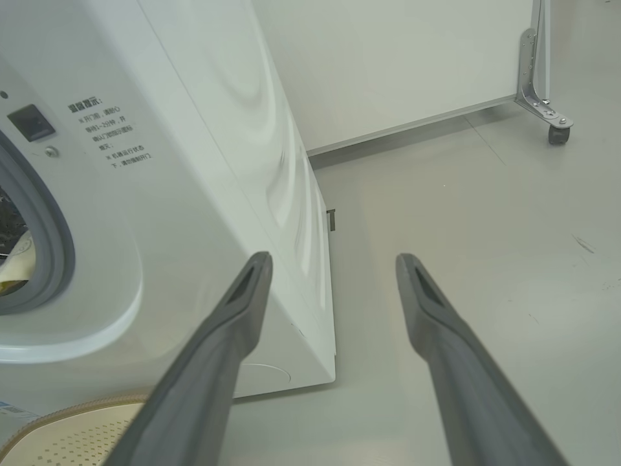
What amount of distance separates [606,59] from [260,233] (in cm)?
121.5

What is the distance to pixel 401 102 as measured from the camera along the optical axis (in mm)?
769

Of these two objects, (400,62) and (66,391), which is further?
(400,62)

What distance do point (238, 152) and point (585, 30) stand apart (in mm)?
1473

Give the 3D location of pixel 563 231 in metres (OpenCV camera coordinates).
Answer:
(0.432, -0.003, 0.528)

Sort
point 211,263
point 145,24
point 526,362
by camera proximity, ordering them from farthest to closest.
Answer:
point 526,362 → point 211,263 → point 145,24

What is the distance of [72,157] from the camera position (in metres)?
0.219

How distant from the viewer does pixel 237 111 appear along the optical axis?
1.009 feet

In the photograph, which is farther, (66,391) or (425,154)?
(425,154)

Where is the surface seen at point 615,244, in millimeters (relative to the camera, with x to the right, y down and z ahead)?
(481, 19, 479)

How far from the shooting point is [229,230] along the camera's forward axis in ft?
0.815

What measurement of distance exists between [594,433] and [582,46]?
3.994 feet

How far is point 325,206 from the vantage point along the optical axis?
77.1cm

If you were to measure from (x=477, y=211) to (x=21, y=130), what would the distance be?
66.6 cm

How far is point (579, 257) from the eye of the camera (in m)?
0.484

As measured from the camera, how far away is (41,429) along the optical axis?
1.329 ft

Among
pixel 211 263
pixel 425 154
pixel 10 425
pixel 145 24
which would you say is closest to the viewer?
pixel 145 24

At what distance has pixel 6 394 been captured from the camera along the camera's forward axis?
0.443 metres

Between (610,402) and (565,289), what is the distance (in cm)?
16.1

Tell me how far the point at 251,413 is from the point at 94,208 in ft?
1.218

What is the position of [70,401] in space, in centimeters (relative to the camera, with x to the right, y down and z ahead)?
(-34.8, 24.5, 46.0)

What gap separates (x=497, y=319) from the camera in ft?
1.506

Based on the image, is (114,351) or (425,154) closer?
(114,351)
